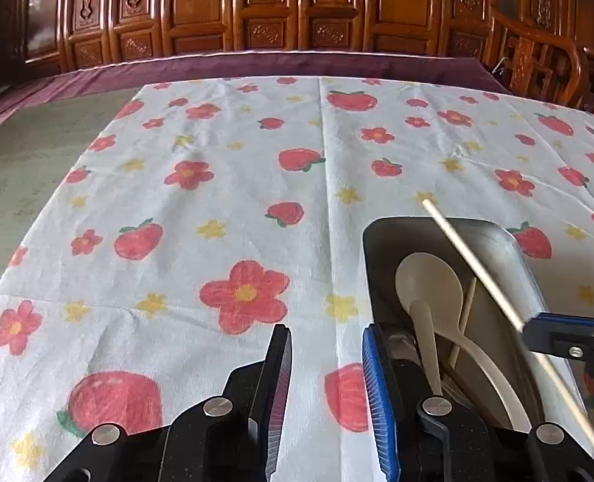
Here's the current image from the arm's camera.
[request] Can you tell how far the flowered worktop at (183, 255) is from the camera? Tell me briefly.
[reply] That's 32 centimeters.
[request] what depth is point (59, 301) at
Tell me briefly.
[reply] The depth is 28 centimeters.
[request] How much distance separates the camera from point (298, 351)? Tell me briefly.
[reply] The camera is 25 centimeters from point (298, 351).
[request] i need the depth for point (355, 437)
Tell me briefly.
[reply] The camera is 21 centimeters from point (355, 437).
